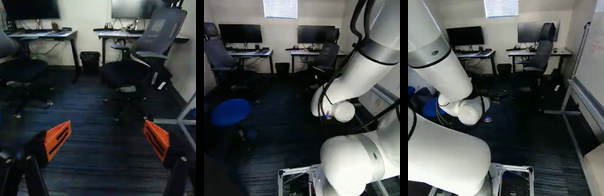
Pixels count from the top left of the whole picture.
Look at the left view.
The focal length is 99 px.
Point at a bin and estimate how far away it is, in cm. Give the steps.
Position in the image: (89, 62)
Endpoints: (90, 51), (90, 74)
Size in the image = 74 - 51 = 23 px
True size ≈ 44.8 cm
Distance = focal length · true size / size in the image = 99 · 44.8 / 23 = 192.8 cm
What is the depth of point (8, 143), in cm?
97.8
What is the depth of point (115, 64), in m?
1.153
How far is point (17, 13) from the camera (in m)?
1.466
